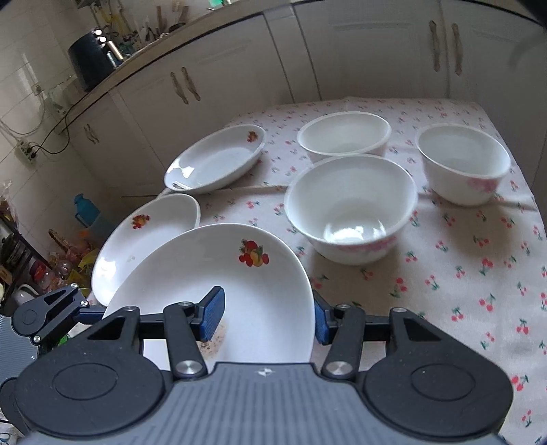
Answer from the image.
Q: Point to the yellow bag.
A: Can't see any yellow bag
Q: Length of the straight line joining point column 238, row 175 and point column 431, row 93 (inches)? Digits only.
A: 23.4
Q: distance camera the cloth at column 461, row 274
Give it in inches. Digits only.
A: 6.6
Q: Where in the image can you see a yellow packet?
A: Not in the image
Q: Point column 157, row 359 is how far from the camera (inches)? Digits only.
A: 5.9
